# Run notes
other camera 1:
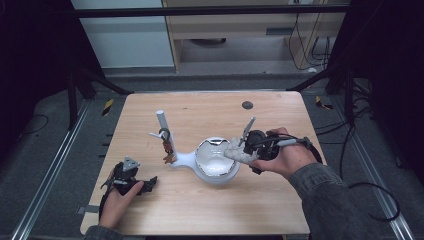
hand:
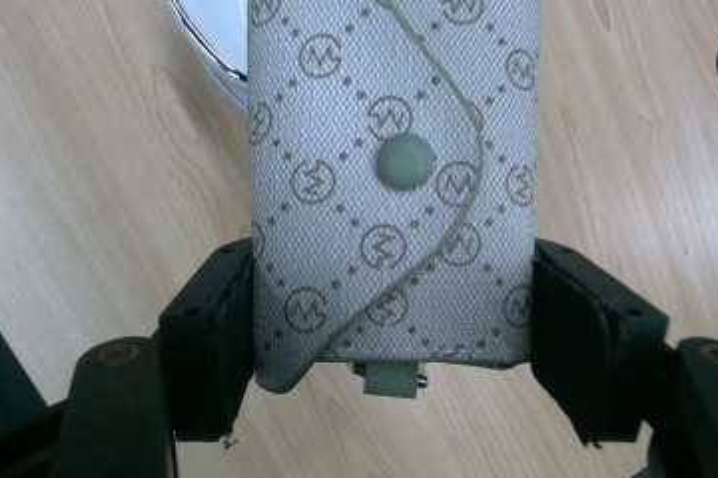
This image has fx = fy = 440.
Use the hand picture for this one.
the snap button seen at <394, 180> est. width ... 1.1 centimetres
